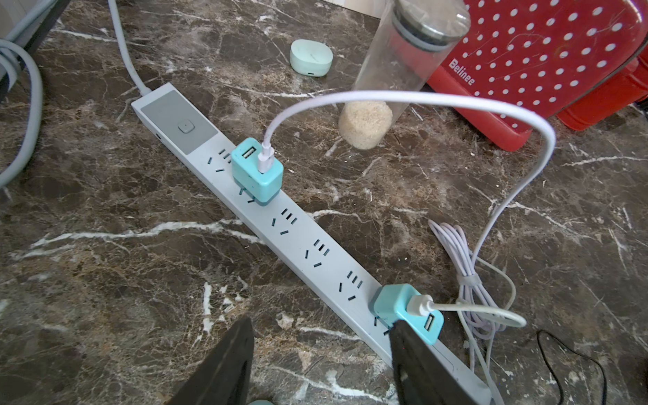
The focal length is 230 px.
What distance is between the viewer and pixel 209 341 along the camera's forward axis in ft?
0.654

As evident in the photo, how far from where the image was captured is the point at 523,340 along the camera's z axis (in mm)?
280

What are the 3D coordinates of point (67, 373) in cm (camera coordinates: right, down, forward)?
(-19.3, 12.0, 17.0)

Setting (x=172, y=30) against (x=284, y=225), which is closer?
(x=284, y=225)

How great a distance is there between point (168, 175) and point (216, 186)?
0.215 feet

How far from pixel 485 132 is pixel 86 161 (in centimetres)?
50.6

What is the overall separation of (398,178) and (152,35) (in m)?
0.360

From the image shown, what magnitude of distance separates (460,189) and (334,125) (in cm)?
19.9

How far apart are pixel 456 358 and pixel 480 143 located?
1.004ft

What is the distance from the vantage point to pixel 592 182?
0.422m

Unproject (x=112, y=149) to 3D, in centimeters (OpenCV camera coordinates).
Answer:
(-21.6, -5.0, 23.1)

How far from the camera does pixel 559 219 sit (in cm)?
36.7

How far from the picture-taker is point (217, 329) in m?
0.204

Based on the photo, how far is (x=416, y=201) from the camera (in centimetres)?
30.8

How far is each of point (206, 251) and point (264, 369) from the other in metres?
0.113

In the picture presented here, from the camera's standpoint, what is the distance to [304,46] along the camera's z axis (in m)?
0.316

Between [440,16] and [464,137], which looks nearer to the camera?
[440,16]

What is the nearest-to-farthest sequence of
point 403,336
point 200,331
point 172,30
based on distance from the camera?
point 403,336 → point 200,331 → point 172,30

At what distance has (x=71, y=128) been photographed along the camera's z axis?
0.228 meters

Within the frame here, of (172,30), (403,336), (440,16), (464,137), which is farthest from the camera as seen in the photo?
(464,137)

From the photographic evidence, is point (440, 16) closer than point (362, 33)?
Yes

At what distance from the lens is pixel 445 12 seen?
0.184 m

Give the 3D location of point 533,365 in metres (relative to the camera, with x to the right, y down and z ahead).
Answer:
(0.241, 0.175, 0.273)
